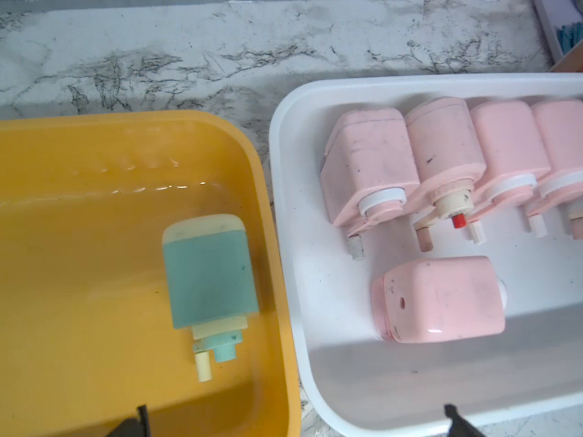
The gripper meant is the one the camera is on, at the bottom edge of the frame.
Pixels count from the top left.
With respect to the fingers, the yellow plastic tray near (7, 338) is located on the left.
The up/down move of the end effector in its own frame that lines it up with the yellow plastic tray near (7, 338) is 6.8 cm down.
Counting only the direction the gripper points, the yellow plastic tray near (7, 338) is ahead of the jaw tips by 12.1 cm.
